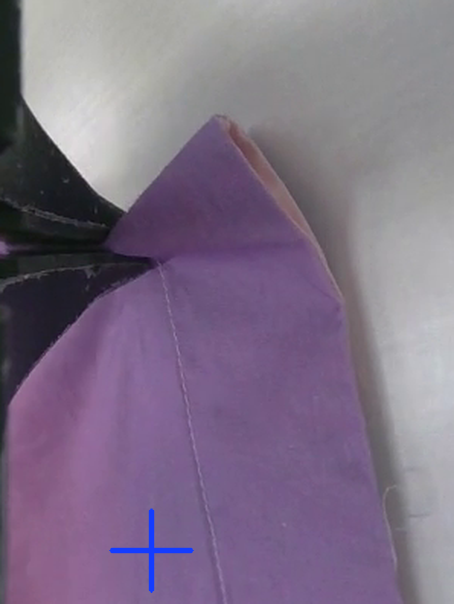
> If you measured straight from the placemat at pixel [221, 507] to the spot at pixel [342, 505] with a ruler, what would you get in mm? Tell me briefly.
35 mm
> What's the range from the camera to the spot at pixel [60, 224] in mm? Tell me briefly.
Somewhere near 89 mm.
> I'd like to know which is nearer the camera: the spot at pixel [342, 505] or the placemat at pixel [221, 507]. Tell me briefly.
The spot at pixel [342, 505] is the nearer one.
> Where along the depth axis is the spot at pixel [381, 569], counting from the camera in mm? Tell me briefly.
122 mm from the camera.
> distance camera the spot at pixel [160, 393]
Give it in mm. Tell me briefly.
Somewhere near 151 mm.
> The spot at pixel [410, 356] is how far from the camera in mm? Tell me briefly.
I'd estimate 108 mm.
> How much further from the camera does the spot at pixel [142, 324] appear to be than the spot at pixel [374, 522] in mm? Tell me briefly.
29 mm.
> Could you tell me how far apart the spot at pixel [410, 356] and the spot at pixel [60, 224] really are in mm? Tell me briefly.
Approximately 64 mm.
